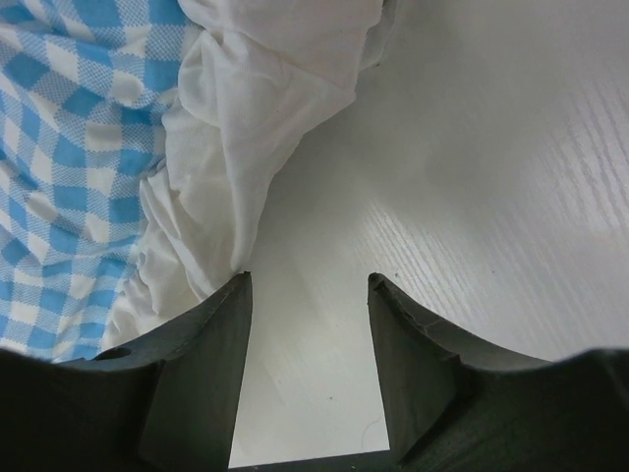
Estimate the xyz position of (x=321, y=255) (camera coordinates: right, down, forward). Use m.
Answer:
(0.004, 0.011, 0.228)

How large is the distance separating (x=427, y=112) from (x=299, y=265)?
11.4 centimetres

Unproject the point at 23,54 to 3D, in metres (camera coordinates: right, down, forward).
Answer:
(-0.090, -0.056, 0.117)

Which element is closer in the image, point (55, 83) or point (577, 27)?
point (55, 83)

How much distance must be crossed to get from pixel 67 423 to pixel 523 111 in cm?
18.2

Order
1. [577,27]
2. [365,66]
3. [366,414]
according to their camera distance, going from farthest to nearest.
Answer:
[366,414] → [365,66] → [577,27]

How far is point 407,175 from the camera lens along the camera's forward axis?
0.191 m

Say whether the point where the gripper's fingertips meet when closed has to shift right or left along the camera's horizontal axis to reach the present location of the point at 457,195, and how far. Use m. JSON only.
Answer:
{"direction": "right", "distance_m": 0.070}

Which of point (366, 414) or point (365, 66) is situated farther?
point (366, 414)

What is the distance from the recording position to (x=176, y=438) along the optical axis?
0.069 metres

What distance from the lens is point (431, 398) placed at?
0.070m

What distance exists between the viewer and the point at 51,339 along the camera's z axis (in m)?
0.165

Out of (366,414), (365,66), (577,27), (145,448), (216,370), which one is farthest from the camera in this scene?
(366,414)

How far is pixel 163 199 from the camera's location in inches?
5.08

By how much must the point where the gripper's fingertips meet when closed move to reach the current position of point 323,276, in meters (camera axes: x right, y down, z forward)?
(0.007, 0.007, 0.082)

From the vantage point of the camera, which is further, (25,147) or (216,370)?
(25,147)

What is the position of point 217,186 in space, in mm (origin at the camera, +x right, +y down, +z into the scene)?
(-33, -17, 130)

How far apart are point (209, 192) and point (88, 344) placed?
108 millimetres

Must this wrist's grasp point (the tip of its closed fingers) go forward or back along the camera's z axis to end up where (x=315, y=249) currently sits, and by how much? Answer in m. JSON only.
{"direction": "forward", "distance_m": 0.079}

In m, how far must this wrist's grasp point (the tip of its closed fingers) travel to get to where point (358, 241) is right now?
0.071

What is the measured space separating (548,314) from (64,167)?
0.208 m

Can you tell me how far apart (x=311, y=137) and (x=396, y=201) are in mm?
58

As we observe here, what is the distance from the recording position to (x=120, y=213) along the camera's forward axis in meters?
0.136

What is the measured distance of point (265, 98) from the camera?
117 mm

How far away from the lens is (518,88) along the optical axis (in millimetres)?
159

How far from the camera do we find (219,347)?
0.316 ft

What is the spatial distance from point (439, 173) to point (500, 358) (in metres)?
0.128
